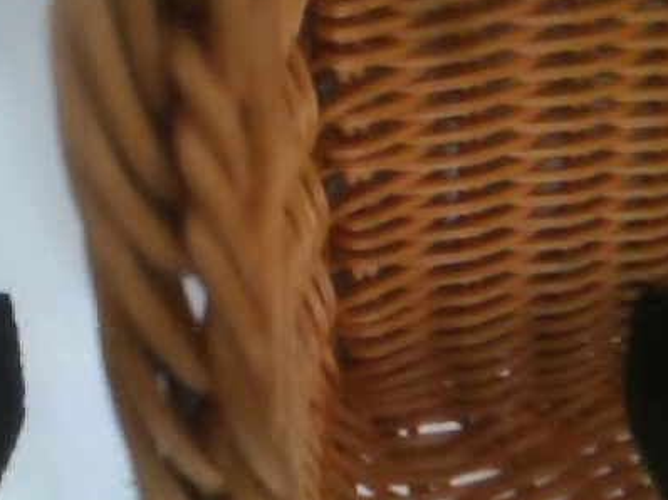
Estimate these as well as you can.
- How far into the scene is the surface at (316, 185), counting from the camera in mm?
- Approximately 157 mm.
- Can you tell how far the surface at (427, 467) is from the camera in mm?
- Approximately 196 mm.
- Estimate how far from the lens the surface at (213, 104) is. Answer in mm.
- Approximately 73 mm.
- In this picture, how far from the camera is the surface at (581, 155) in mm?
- Approximately 174 mm.
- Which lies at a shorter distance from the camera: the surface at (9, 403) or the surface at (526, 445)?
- The surface at (9, 403).
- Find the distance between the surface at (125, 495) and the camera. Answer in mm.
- Approximately 208 mm.
